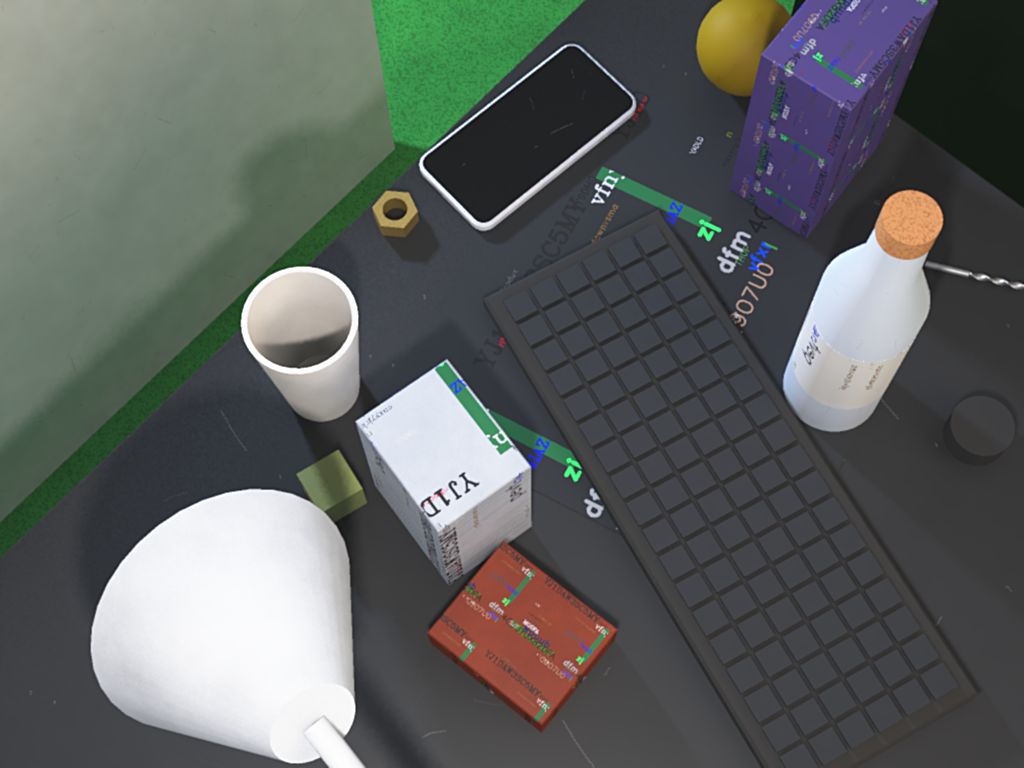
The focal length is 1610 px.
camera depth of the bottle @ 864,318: 853 millimetres.
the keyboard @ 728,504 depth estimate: 961 millimetres.
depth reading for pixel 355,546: 973 millimetres.
